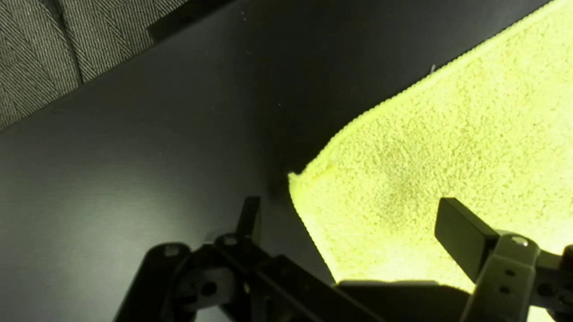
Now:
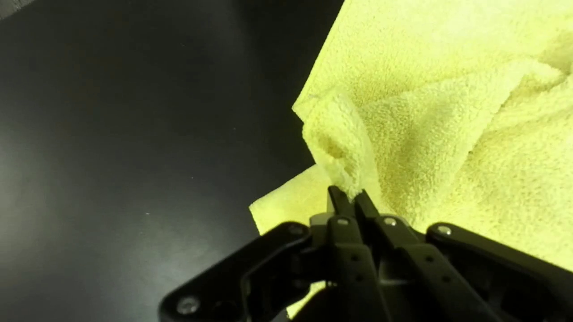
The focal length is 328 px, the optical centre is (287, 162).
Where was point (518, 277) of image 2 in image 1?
on the gripper
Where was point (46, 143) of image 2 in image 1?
out of view
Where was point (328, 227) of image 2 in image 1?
on the gripper
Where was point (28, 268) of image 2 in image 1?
out of view
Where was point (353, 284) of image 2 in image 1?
on the gripper
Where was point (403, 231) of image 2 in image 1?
on the gripper
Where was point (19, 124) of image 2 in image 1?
out of view
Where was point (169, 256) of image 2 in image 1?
out of view
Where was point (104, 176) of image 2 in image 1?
out of view
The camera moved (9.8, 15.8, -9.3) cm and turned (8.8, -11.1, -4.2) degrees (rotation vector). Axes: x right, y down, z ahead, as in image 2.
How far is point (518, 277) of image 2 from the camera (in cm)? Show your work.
Same point in image 1: it moves with the camera, so can't triangulate
Depth: about 9.9 cm
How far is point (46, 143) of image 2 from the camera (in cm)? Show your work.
Same point in image 1: out of view, so can't triangulate
Depth: about 28.6 cm
